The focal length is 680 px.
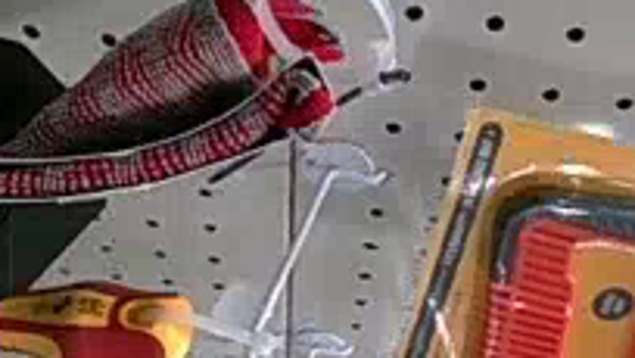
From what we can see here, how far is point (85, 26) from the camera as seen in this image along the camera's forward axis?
0.253 m

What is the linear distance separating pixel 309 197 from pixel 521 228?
0.124 metres

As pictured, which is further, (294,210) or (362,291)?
(362,291)

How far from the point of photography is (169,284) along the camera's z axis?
1.292 ft

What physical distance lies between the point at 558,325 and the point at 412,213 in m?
0.098

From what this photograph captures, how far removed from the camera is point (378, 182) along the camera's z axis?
29.8 cm

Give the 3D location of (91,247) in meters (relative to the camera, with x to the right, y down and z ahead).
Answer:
(-0.119, 0.036, 0.372)

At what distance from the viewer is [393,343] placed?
418 mm

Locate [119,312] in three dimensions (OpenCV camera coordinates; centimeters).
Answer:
(-6.6, 4.5, 23.5)

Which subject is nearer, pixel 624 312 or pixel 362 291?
pixel 624 312

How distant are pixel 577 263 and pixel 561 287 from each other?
10 mm

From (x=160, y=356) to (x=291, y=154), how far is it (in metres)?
0.105

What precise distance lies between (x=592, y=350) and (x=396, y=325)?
6.35 inches

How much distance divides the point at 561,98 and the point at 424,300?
0.307 ft

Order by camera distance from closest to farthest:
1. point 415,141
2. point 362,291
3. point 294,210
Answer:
point 415,141, point 294,210, point 362,291

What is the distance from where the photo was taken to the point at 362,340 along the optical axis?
1.380 ft

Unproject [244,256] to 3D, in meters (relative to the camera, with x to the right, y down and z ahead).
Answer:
(-0.038, 0.041, 0.364)

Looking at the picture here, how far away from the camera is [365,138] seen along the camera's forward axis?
0.928 ft

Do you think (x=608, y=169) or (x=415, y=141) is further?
(x=415, y=141)

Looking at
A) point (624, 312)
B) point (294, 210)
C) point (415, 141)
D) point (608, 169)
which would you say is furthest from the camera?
point (294, 210)

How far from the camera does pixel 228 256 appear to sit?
36.5cm

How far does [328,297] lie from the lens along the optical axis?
15.21 inches

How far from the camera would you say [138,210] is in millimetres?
340
